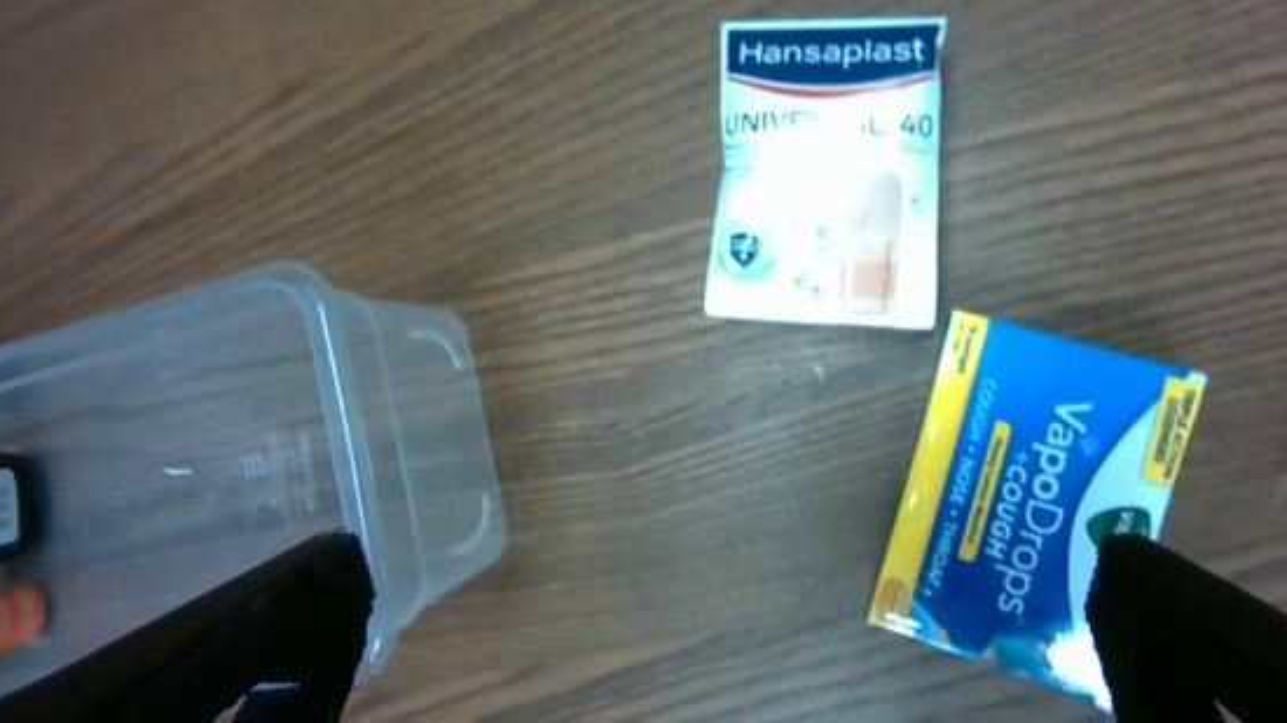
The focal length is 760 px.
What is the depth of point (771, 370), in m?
0.298
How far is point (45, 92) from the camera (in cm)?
39.6
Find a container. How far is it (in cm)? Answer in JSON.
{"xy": [244, 417], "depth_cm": 35.3}
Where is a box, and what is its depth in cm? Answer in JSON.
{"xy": [1061, 417], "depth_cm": 24.6}
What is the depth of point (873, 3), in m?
0.298
